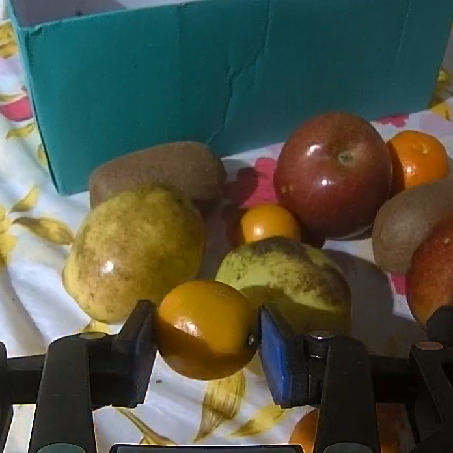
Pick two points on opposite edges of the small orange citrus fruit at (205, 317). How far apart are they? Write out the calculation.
True size ≈ 2.9 cm
Edge pixels: (204, 279), (208, 381)
Size in pixels = √((208 - 204)² + (381 - 279)²) = 102 px
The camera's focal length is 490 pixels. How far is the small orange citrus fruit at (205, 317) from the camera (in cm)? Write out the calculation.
Distance from the camera = focal length × true size / size in pixels = 490 × 2.9 / 102 = 13.9 cm
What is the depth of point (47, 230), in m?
0.26
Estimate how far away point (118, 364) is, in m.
0.10
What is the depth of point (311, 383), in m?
0.10
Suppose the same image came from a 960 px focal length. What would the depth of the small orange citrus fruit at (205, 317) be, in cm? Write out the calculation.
Distance from the camera = focal length × true size / size in pixels = 960 × 2.9 / 102 = 27.3 cm
